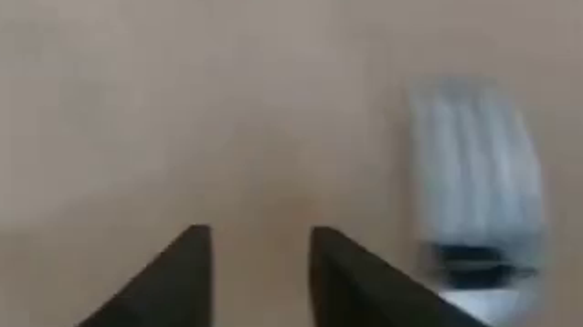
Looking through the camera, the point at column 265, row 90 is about 13.3 cm away.
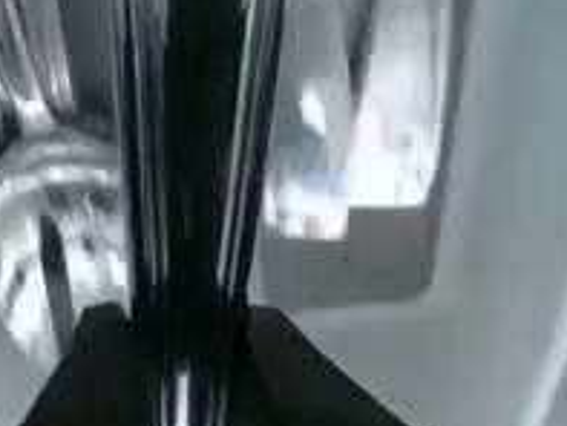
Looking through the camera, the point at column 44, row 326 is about 18.9 cm away.
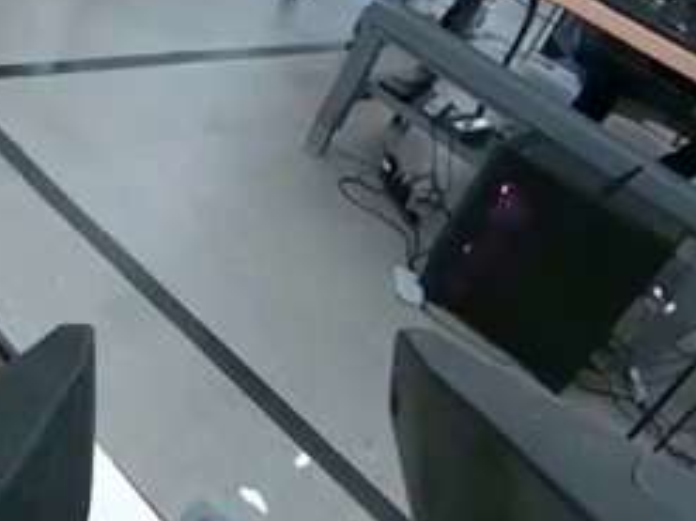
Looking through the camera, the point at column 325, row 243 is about 260.4 cm away.
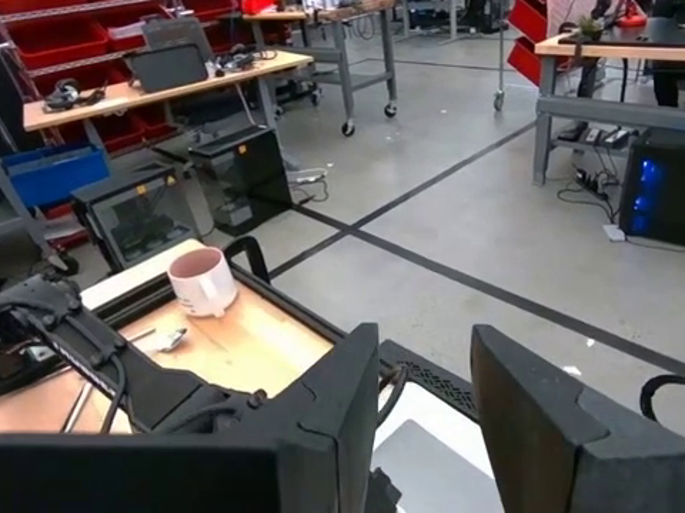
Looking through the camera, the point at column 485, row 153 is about 334.0 cm away.
